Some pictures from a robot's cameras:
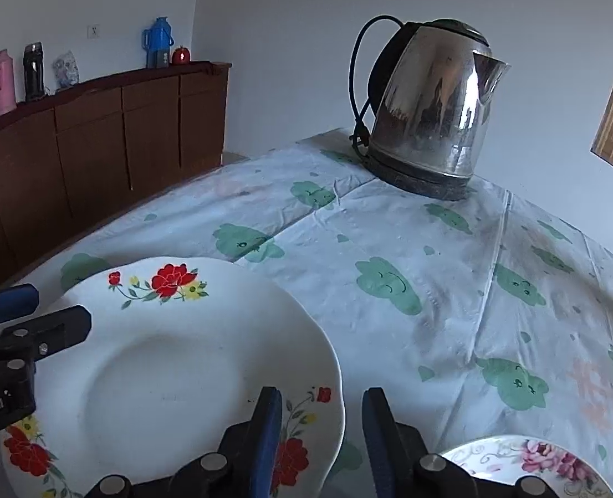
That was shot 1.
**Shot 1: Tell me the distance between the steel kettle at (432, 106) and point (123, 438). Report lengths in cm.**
My estimate is 45.6 centimetres.

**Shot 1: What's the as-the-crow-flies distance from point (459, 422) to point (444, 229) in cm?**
About 23.5 centimetres apart.

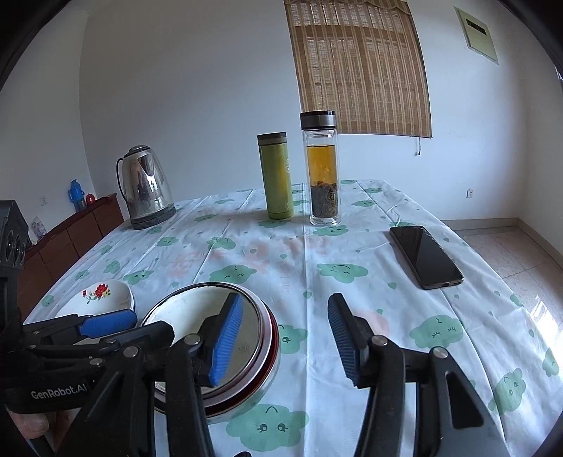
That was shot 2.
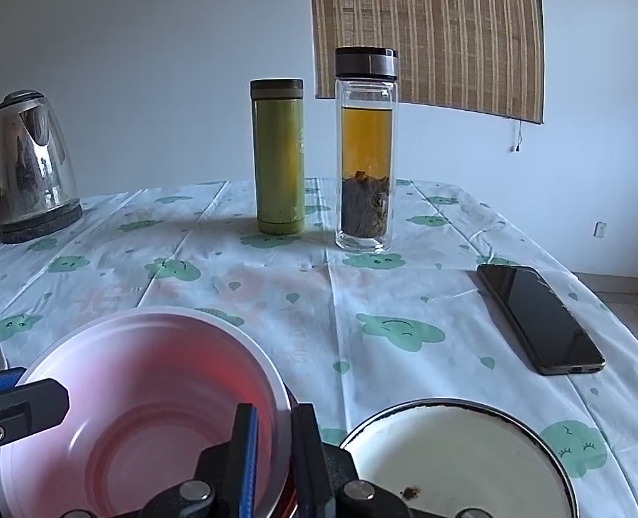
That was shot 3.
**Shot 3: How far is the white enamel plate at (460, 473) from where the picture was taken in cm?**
Maybe 15.5 centimetres.

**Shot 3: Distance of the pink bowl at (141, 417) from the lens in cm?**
Depth: 15.1 centimetres.

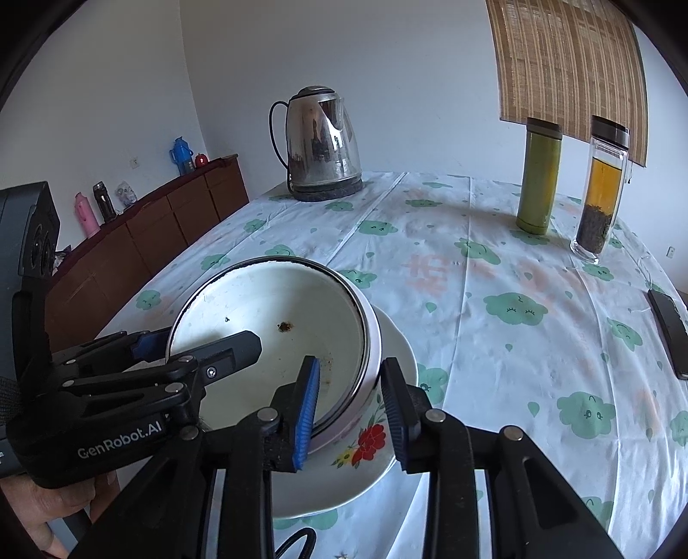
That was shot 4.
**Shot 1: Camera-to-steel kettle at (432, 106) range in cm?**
Estimated at 39.2 centimetres.

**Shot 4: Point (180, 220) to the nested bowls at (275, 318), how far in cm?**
Around 205.9 centimetres.

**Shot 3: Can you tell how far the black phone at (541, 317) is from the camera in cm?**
I'd say 29.8 centimetres.

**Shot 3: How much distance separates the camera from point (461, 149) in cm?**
Roughly 174.6 centimetres.

